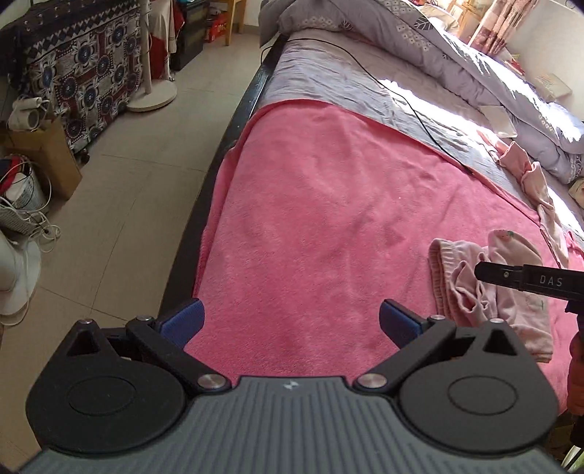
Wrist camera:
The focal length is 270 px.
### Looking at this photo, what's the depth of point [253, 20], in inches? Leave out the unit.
71.9

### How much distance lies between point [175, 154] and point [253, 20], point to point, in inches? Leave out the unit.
69.1

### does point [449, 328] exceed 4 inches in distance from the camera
Nope.

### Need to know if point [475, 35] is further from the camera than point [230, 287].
Yep.

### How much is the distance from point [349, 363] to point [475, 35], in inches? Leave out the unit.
98.1

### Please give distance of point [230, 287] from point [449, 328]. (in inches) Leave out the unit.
7.1

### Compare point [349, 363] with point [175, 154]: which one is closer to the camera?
point [349, 363]

